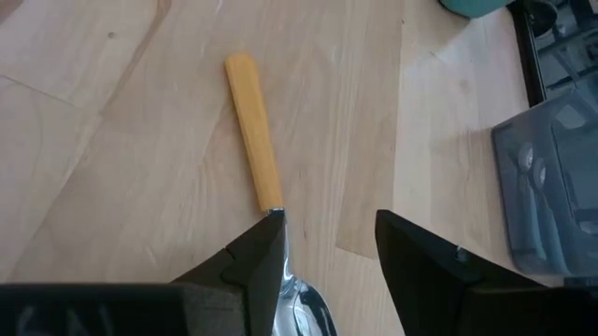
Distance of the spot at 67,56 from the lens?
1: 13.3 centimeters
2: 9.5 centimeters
1
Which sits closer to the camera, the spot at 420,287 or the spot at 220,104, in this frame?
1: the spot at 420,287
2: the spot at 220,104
1
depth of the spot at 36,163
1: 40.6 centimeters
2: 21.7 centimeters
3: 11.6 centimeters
3
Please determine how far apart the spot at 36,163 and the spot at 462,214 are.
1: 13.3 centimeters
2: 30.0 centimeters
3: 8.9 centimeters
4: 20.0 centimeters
2
